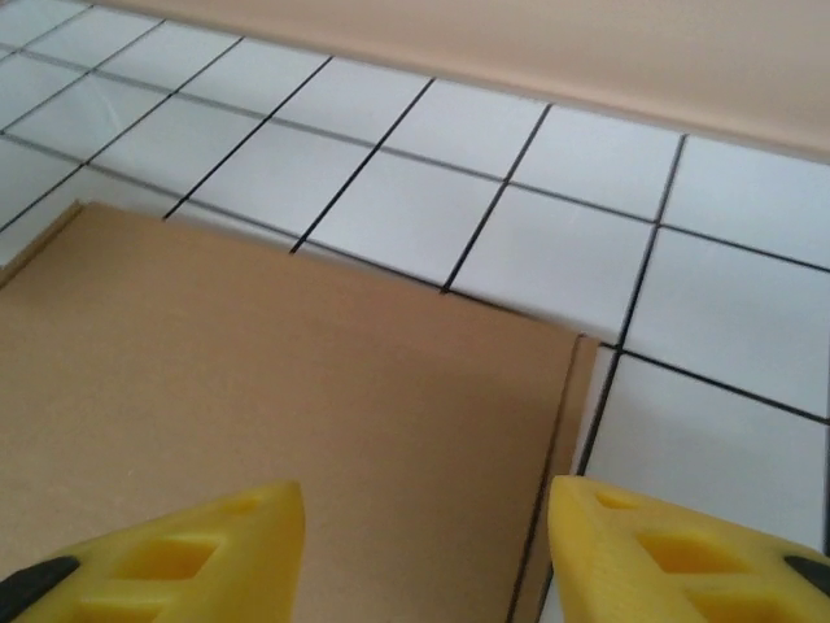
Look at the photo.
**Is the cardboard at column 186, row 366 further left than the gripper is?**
Yes.

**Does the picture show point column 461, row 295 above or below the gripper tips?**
Above.

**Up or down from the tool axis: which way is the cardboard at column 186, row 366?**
Down.

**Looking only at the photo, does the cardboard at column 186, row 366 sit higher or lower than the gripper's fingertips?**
Higher.

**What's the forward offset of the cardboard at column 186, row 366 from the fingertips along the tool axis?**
16.6 cm.

